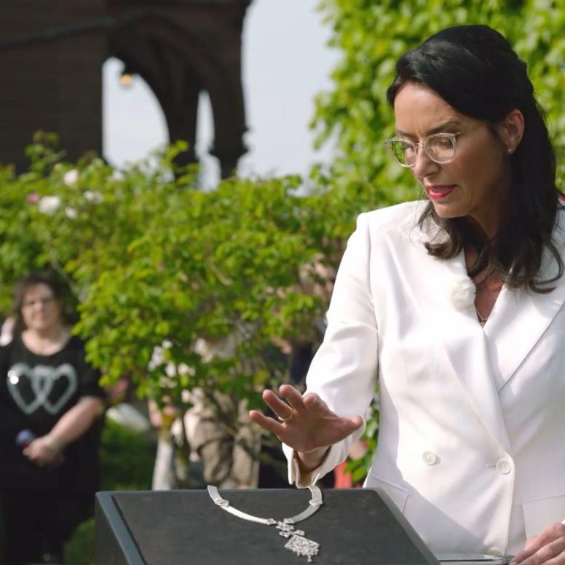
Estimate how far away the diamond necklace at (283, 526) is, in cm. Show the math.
Edge pixels: (211, 498), (323, 498)
Physical size ≈ 17.6 cm
Size in the image = 323 - 211 = 112 px
Focal length ≈ 1550 px
Depth = focal length · physical size / size in the image = 1550 · 17.6 / 112 = 243.6 cm
